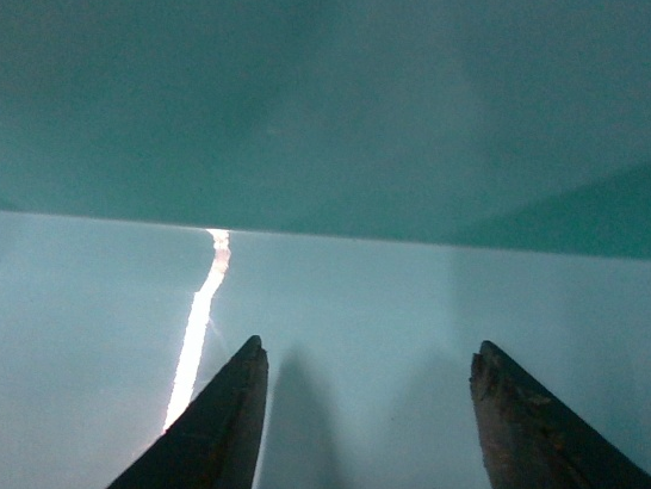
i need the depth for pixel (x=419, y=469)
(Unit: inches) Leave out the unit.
4.0

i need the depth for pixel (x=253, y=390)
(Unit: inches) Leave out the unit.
3.3

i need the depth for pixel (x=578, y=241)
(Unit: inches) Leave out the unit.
4.6

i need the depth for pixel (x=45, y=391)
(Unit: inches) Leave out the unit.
4.7

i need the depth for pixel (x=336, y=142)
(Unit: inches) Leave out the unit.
3.7

